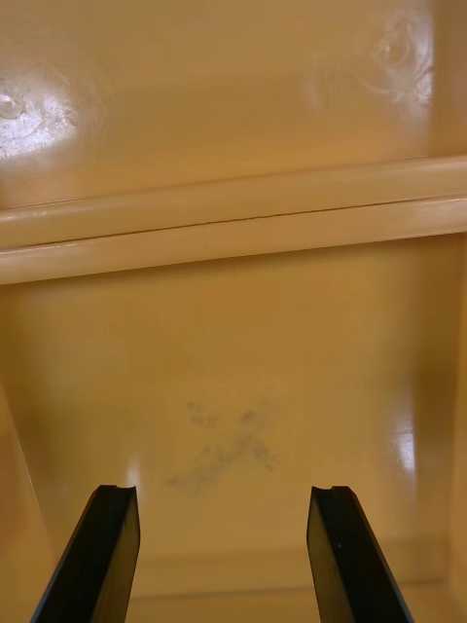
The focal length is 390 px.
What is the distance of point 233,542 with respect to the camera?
28.5cm

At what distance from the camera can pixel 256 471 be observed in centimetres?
26.7

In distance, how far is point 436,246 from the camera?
223 mm

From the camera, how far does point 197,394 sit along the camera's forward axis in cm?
25.2

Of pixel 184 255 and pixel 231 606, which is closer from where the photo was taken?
pixel 184 255

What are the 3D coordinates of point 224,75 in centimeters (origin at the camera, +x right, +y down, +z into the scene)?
(-0.1, -12.4, 20.0)

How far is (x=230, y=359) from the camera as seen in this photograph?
245mm

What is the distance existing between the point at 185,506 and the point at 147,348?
0.408 feet

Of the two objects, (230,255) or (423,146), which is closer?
(230,255)

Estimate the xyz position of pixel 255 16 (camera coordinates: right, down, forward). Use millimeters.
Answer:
(15, -150, 193)

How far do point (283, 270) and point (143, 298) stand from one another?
8.6 cm

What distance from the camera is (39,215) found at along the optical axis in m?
0.161

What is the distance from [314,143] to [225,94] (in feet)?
0.179

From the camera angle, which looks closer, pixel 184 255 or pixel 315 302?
pixel 184 255

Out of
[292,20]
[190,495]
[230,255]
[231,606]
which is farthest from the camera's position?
[231,606]

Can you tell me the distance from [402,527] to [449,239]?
20.8 cm

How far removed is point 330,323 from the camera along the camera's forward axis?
23.7cm

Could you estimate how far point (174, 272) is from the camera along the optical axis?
0.230 meters

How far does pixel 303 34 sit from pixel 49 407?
0.879 feet

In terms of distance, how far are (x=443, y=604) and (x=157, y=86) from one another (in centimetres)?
39.1

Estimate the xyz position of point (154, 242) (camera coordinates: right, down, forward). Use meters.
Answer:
(-0.030, -0.029, 0.162)

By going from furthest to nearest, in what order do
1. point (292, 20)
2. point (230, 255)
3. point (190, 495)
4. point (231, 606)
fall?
point (231, 606) → point (190, 495) → point (292, 20) → point (230, 255)

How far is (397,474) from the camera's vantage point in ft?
0.873
